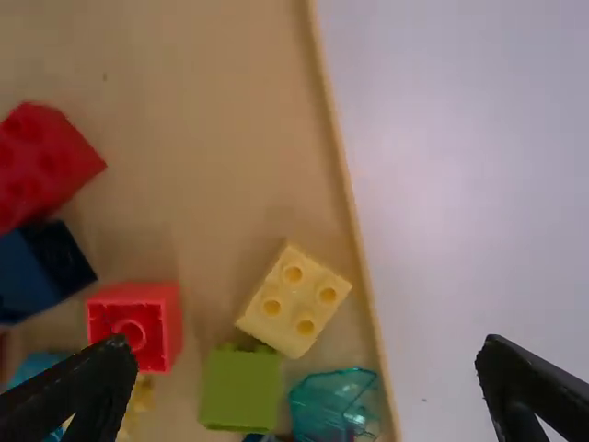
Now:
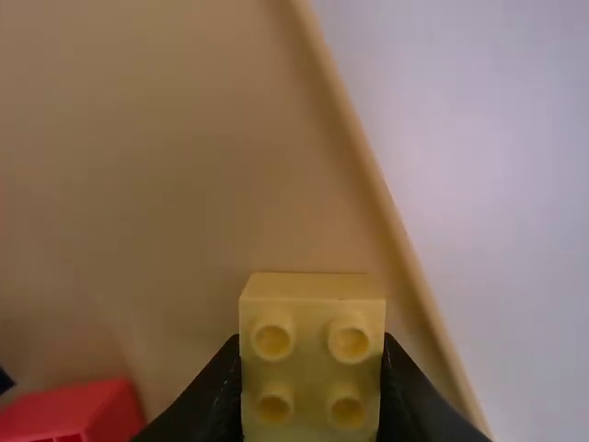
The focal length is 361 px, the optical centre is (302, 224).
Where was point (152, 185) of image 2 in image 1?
[221, 175]
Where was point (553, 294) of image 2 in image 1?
[434, 284]
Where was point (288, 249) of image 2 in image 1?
[293, 228]
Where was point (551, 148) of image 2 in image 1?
[447, 203]
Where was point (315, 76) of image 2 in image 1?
[329, 137]
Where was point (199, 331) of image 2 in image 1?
[228, 267]
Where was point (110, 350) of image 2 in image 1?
[169, 270]
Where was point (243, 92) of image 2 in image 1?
[287, 136]
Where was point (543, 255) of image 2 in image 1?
[432, 261]
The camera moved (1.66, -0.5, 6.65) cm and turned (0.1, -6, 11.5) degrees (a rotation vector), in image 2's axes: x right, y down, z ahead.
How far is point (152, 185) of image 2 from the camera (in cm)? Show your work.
Match in image 1: (221, 175)
Lens distortion: small
Corrected for the turn = (221, 175) rotated by (-0.1, 6, -11.5) degrees = (252, 190)
Shift in x = 252 − 152 = 100 px
Pixels from centre = 252 − 302 = -50 px
Depth = (focal length × move right − pixels from centre × move ahead) / shift = (361 × 1.66 − (-50) × 6.65) / 100 = (599.26 − (-332.5)) / 100 = 931.76 / 100 = 9.3 cm
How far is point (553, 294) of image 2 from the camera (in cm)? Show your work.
Match in image 1: (434, 284)
Lens distortion: small
Corrected for the turn = (434, 284) rotated by (-0.1, 6, -11.5) degrees = (489, 255)
Shift in x = 489 − 553 = -64 px
Pixels from centre = 489 − 302 = 187 px
Depth = (focal length × move right − pixels from centre × move ahead) / shift = (361 × 1.66 − 187 × 6.65) / (-64) = (599.26 − 1243.55) / (-64) = -644.29 / (-64) = 10.1 cm
